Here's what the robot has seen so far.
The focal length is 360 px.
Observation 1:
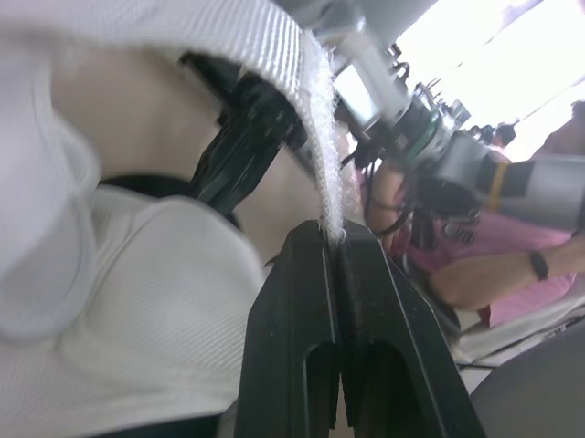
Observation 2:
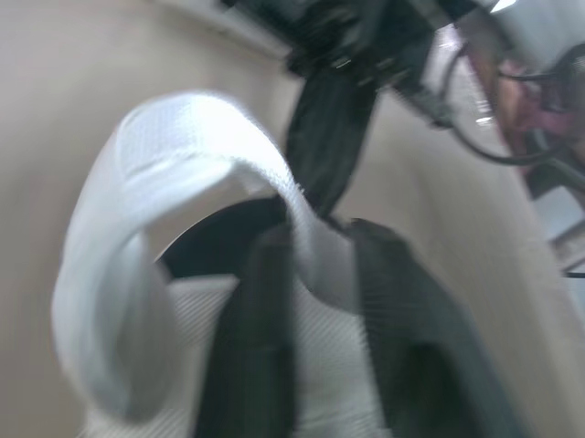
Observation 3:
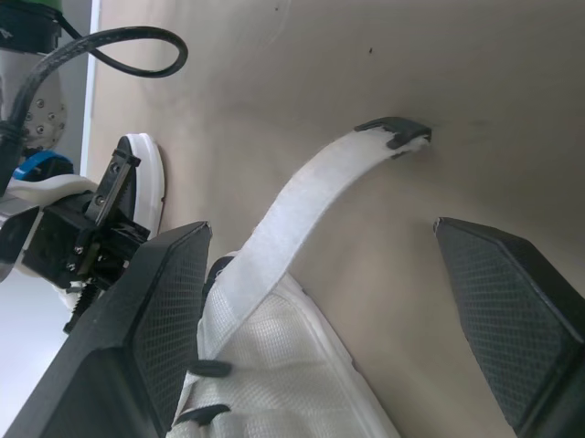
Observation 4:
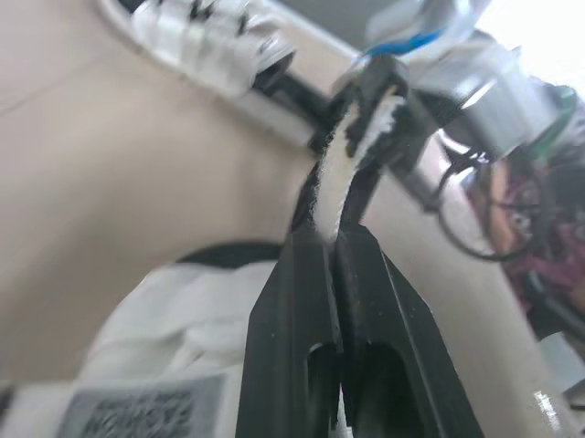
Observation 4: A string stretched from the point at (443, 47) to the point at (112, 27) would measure 27 centimetres.
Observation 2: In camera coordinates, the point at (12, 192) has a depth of 14 centimetres.
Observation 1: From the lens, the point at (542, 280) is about 79 centimetres away.
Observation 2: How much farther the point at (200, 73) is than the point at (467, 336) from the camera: 15 centimetres.
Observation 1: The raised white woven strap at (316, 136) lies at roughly 7 centimetres from the camera.
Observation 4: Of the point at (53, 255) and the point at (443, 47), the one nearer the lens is the point at (53, 255).
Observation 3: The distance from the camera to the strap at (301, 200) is 11 centimetres.
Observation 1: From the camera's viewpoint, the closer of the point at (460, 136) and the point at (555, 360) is the point at (555, 360).
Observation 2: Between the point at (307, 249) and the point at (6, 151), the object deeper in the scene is the point at (6, 151).
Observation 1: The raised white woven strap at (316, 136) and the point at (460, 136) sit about 30 centimetres from each other.
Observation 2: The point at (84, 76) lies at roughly 18 centimetres from the camera.
